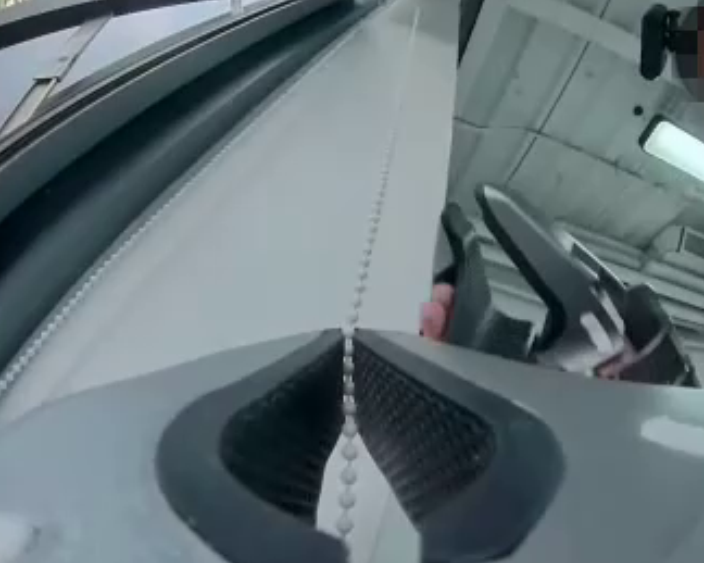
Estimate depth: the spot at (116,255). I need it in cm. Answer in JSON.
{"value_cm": 20.3}

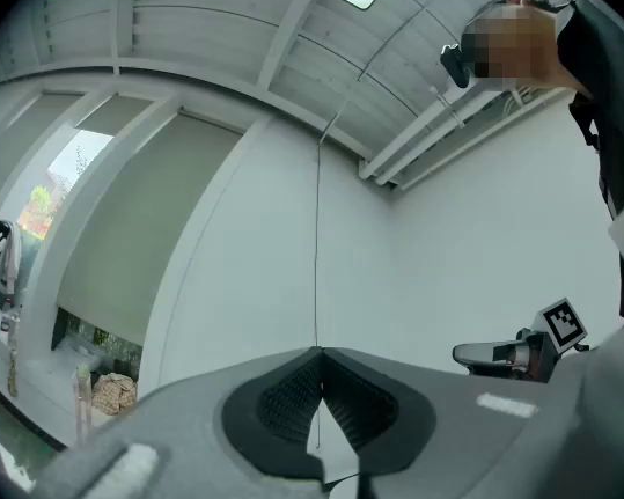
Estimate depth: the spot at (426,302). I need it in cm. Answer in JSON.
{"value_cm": 103.3}

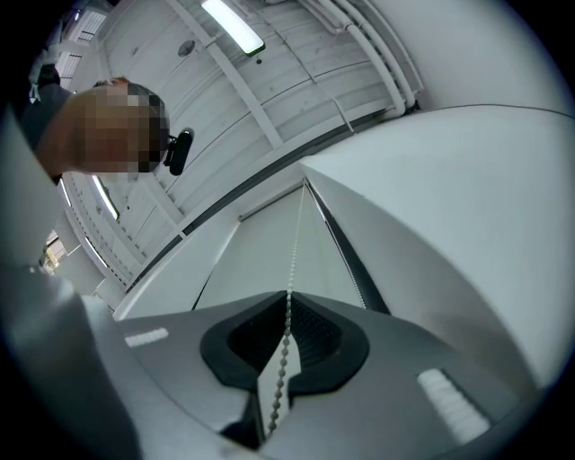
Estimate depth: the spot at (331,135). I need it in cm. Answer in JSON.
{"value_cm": 115.1}

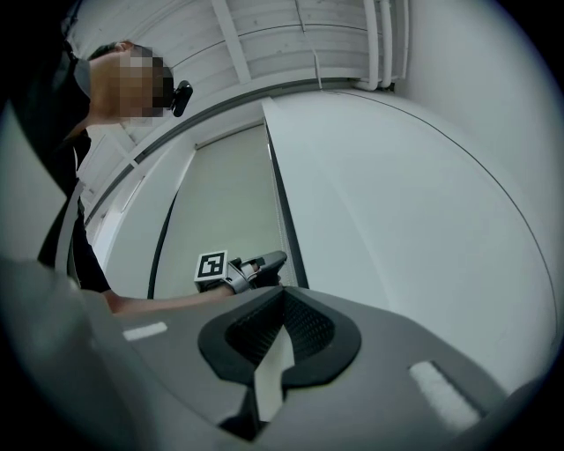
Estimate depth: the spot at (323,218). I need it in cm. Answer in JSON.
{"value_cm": 20.6}

